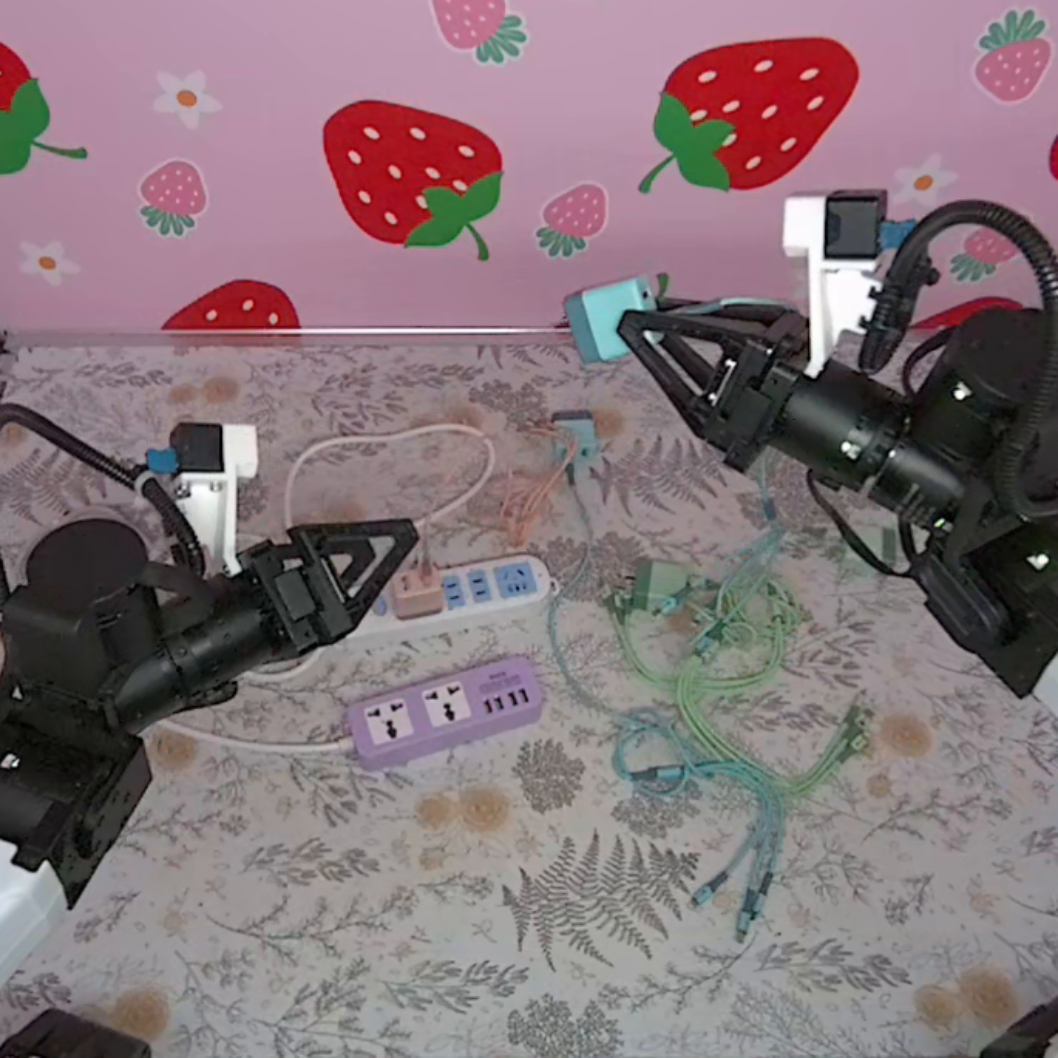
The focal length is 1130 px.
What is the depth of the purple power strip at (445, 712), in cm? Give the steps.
Edges: (348, 739), (542, 686)
True span ≈ 16.6 cm
Apparent span = sqrt((542 - 348)^2 + (739 - 686)^2) = 201 px
Distance from the camera = focal length * true span / apparent span = 1130 * 16.6 / 201 = 93.3 cm
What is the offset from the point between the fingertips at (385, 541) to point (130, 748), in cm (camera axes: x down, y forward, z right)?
9.1, -14.0, -11.7
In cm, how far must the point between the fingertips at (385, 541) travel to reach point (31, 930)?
28.8
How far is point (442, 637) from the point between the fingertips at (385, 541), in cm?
32.3
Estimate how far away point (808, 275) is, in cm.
56.7
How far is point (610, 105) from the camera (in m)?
1.073
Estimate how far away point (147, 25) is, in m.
0.999
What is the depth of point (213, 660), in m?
0.614
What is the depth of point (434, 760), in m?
0.931
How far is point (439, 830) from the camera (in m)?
0.900
